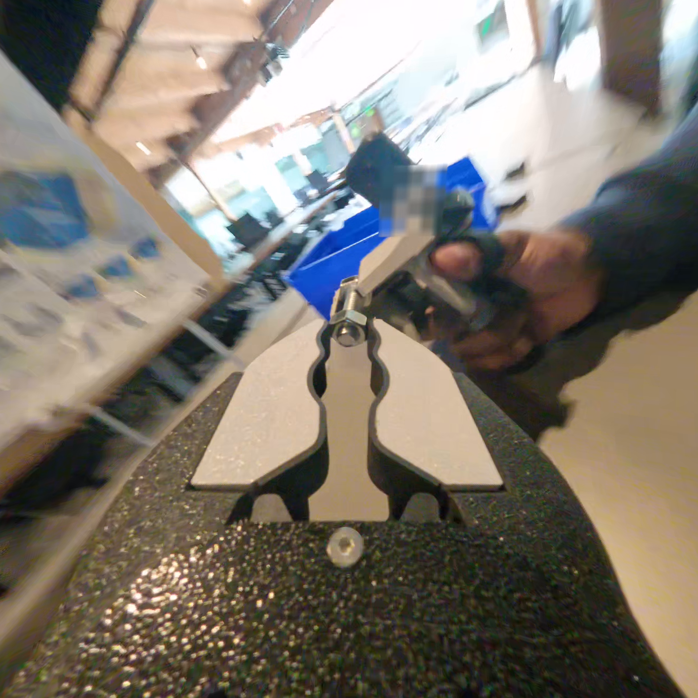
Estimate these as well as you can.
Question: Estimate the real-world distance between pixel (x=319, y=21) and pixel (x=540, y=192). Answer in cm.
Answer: It comes to 655.9 centimetres.

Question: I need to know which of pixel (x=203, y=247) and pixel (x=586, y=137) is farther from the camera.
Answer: The more distant is pixel (x=586, y=137).

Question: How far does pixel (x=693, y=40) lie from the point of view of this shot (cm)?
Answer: I'd say 119.6 centimetres.

